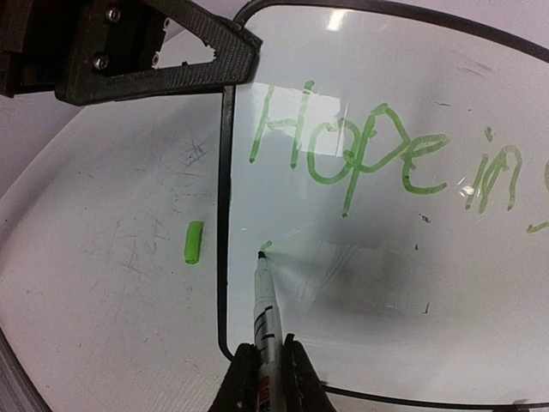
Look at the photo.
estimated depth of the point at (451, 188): 4 in
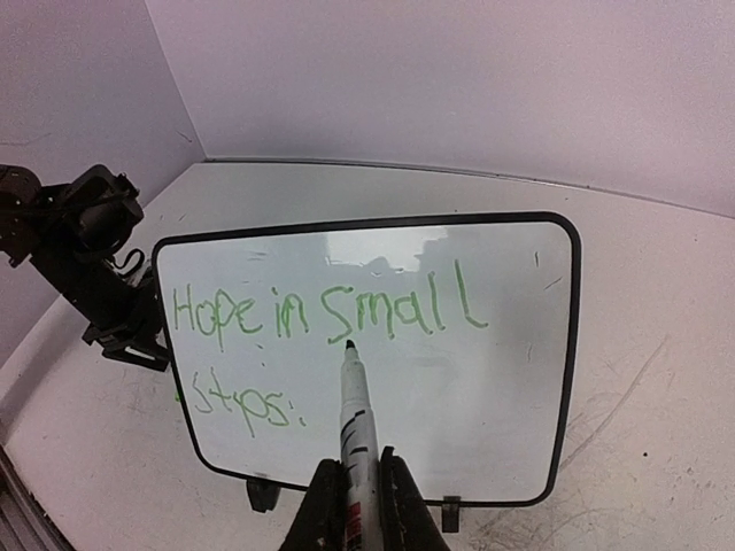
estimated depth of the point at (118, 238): 12 in
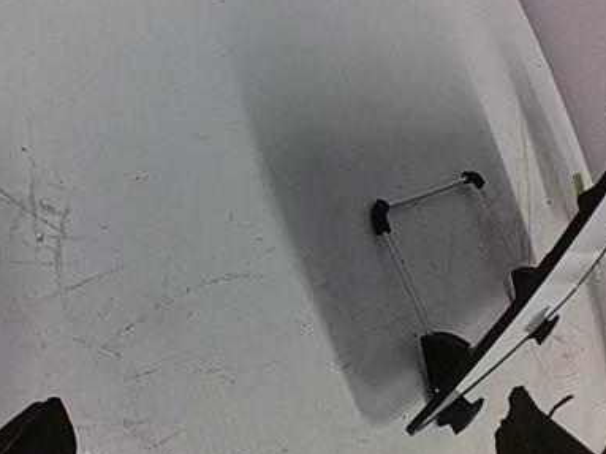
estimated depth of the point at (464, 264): 17 in
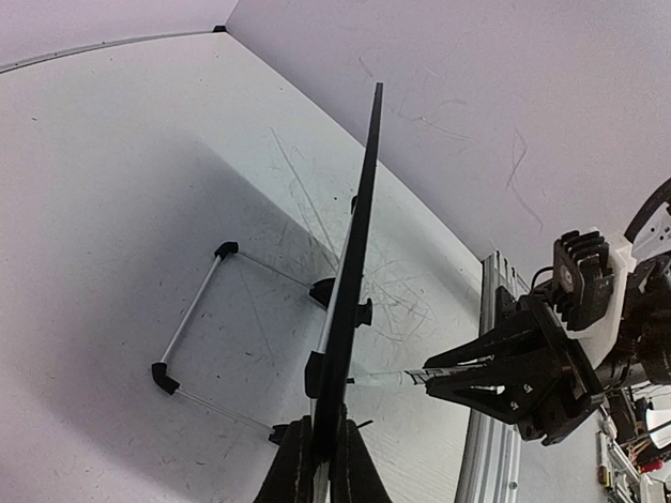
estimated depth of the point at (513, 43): 20 in
